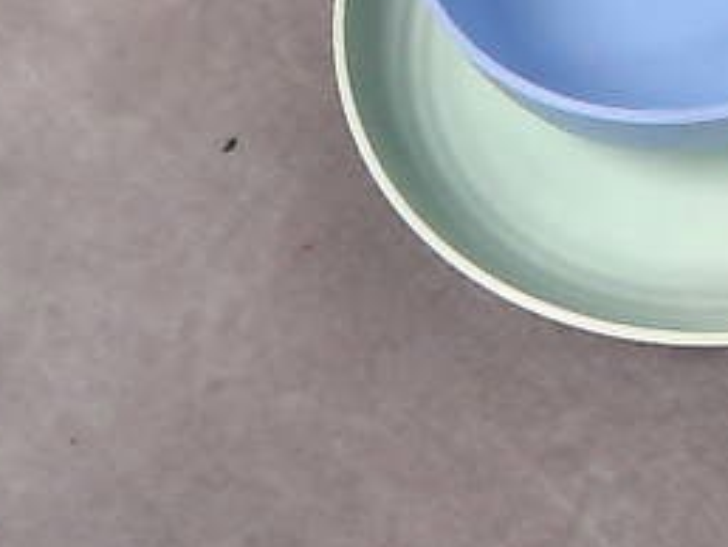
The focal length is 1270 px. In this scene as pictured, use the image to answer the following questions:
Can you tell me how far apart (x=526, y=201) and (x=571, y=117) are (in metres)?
0.046

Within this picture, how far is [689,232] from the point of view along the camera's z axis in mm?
326

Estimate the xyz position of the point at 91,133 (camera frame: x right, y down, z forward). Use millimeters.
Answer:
(-83, -43, 392)

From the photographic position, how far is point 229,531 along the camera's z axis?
33.4cm

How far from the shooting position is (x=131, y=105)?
39.2 cm

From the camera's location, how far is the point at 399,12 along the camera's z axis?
36.9 cm

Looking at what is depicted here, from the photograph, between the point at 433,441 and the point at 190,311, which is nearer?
the point at 433,441

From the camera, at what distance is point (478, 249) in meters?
0.332

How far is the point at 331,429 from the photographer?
0.338 m

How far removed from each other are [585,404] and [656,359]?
0.83 inches

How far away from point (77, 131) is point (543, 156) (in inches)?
5.69

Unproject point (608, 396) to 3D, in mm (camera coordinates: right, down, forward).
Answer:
(62, 31, 322)

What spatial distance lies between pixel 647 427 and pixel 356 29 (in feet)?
0.447

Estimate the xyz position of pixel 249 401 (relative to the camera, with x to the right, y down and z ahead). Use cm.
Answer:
(-3.1, 3.5, 34.7)

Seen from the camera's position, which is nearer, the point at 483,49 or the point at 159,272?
the point at 483,49

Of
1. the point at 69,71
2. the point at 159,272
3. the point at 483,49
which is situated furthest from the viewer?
the point at 69,71

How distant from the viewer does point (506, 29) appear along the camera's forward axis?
1.134 ft

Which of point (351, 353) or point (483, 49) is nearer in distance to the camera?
point (483, 49)

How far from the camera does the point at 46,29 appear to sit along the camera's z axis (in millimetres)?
410

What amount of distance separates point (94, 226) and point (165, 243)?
24mm

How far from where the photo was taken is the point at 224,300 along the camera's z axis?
0.360 metres

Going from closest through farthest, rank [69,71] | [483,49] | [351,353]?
[483,49] → [351,353] → [69,71]
